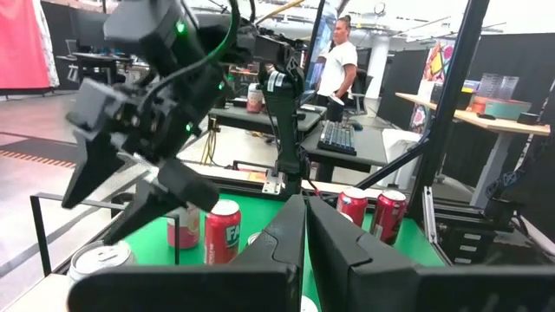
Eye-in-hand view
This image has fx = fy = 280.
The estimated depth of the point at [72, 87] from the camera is 5.1 m.
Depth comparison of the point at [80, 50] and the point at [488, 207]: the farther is the point at [80, 50].
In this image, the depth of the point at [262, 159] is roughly 3.2 m.
